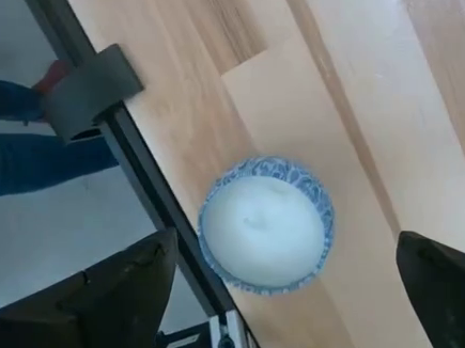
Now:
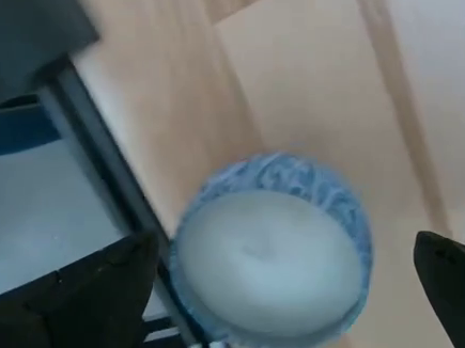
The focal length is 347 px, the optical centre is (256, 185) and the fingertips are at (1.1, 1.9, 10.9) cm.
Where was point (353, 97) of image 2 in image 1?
[315, 119]
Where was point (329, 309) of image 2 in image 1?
[306, 259]
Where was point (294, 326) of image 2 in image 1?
[284, 276]
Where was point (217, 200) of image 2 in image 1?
[228, 185]
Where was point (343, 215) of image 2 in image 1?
[308, 189]
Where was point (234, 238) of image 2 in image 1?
[239, 212]
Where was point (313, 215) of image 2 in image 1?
[288, 190]
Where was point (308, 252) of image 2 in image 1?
[287, 217]
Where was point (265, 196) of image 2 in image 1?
[257, 180]
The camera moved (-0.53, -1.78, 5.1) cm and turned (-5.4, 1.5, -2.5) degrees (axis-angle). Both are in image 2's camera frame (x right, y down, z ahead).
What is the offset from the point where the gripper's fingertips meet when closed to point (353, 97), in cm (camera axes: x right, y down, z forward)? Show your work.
In image 1: (315, 119)
Lens distortion: small
Corrected for the turn = (315, 119) rotated by (5.4, -1.5, 2.5) degrees = (310, 87)
Parallax in x = 310 − 353 = -43 px
Pixels from centre = 310 − 256 = 54 px
Depth = (focal length × move right − pixels from centre × move ahead) ÷ parallax = (347 × (-0.53) − 54 × 5.1) ÷ (-43) = (-183.91 − 275.4) ÷ (-43) = -459.31 ÷ (-43) = 10.7 cm
Right of the camera = (x − centre x) × depth ÷ focal length = (353 − 256) × 10.7 ÷ 347 = 3.0 cm
Down from the camera = (y − centre y) × depth ÷ focal length = (97 − 185) × 10.7 ÷ 347 = -2.7 cm
From the fingertips = (right, down, depth) − fingertips = (3.0, -2.7, 10.7) − (1.1, 1.9, 10.9) = (1.9, -4.6, -0.2) cm
Would the fingertips close on that exact spot? no
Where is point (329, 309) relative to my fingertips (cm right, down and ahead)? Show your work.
In image 1: (306, 259)
Lens distortion: small
Corrected for the turn = (306, 259) rotated by (5.4, -1.5, 2.5) degrees = (294, 227)
Parallax in y = 227 − 309 = -82 px
Pixels from centre = 227 − 185 = 42 px
Depth = (focal length × move down − pixels from centre × move ahead) ÷ parallax = (347 × (-1.78) − 42 × 5.1) ÷ (-82) = (-617.66 − 214.2) ÷ (-82) = -831.86 ÷ (-82) = 10.1 cm
Right of the camera = (x − centre x) × depth ÷ focal length = (329 − 256) × 10.1 ÷ 347 = 2.1 cm
Down from the camera = (y − centre y) × depth ÷ focal length = (309 − 185) × 10.1 ÷ 347 = 3.6 cm
From the fingertips = (right, down, depth) − fingertips = (2.1, 3.6, 10.1) − (1.1, 1.9, 10.9) = (1.0, 1.7, -0.8) cm
Would the fingertips close on that exact spot? maybe
